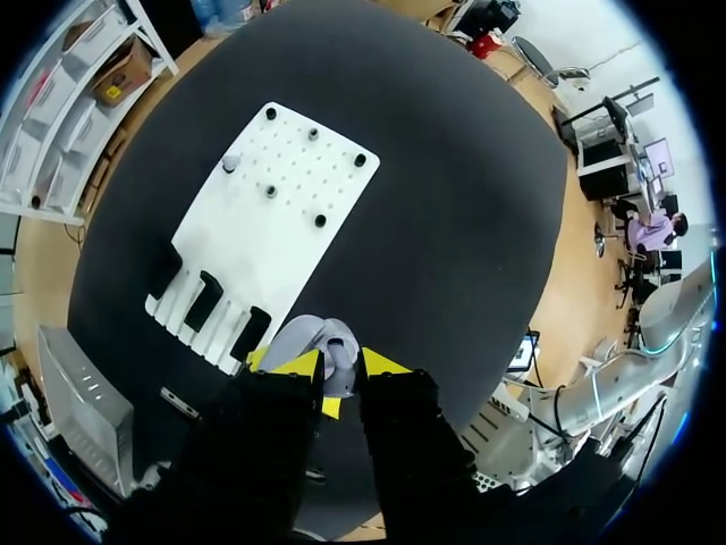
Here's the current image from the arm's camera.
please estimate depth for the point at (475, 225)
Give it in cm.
Maybe 28 cm.
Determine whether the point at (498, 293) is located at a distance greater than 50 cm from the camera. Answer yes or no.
no
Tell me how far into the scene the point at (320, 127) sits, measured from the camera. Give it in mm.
241 mm from the camera.
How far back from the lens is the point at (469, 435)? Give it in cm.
Close to 42 cm.
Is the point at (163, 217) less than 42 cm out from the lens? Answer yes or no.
yes
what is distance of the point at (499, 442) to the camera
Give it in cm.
About 33 cm from the camera.
